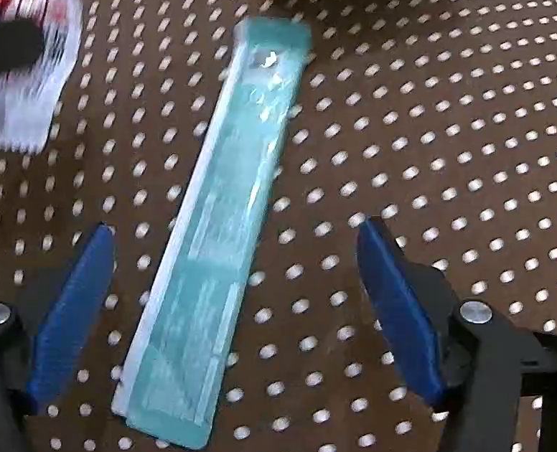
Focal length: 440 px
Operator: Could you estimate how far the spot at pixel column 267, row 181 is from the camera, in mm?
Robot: 161 mm
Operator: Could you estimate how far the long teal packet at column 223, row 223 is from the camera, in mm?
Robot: 156 mm
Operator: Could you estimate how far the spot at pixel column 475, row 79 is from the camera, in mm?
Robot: 181 mm
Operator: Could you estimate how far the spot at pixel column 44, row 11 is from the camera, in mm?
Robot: 123 mm
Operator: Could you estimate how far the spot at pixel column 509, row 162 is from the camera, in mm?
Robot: 166 mm
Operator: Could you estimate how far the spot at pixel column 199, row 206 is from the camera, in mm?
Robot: 158 mm
